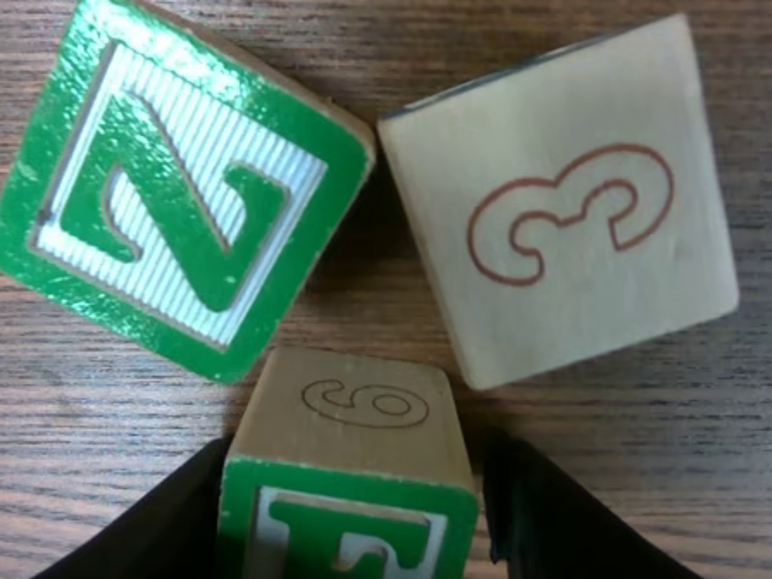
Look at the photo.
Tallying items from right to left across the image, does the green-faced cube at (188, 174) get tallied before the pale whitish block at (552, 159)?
no
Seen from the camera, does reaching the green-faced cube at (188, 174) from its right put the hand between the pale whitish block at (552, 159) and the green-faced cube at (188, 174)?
yes
